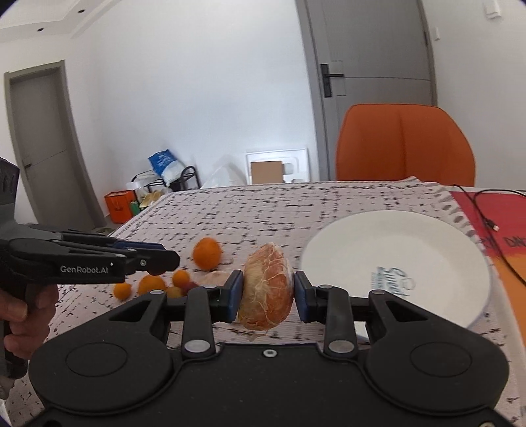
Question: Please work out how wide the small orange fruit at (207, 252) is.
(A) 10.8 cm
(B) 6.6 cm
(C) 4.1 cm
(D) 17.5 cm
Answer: C

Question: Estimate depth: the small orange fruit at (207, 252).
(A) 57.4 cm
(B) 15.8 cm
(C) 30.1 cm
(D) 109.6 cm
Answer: C

